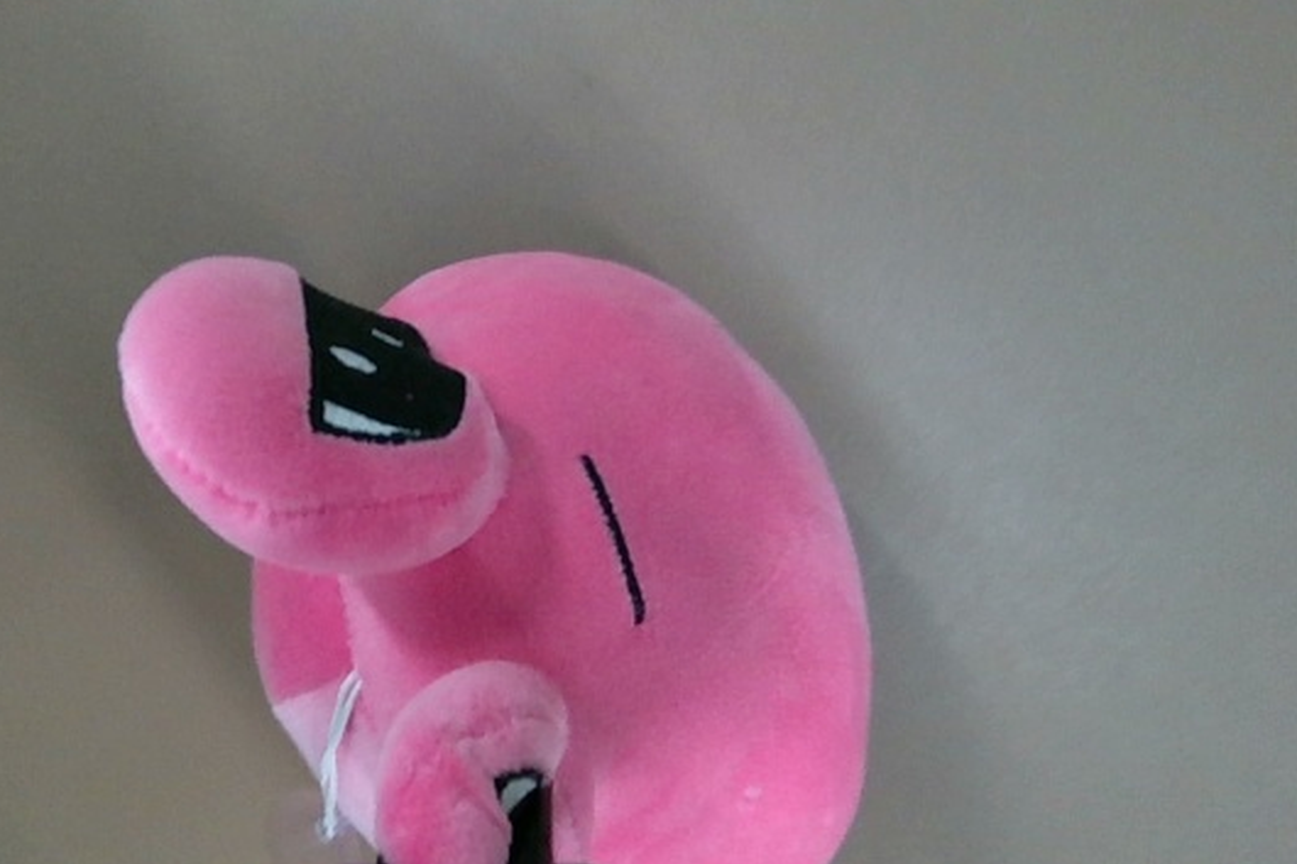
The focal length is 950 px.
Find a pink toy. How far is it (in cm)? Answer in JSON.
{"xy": [524, 500], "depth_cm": 19.4}
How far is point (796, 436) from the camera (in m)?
0.22
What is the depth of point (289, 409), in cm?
13.7
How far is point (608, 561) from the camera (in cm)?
19.1
